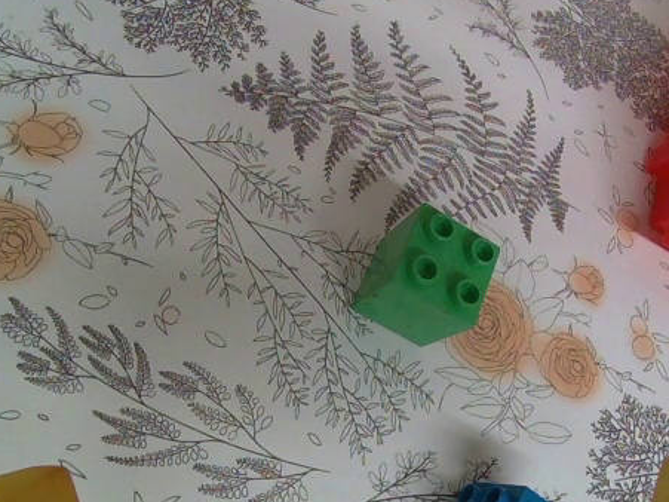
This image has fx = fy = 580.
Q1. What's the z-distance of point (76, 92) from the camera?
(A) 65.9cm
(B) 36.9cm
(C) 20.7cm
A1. (C)

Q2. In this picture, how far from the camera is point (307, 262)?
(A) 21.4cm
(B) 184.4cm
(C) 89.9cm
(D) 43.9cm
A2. (A)

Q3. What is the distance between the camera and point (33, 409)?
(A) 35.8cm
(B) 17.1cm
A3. (B)

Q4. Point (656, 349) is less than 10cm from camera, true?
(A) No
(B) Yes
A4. (A)

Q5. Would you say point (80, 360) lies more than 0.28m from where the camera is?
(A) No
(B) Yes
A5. (A)

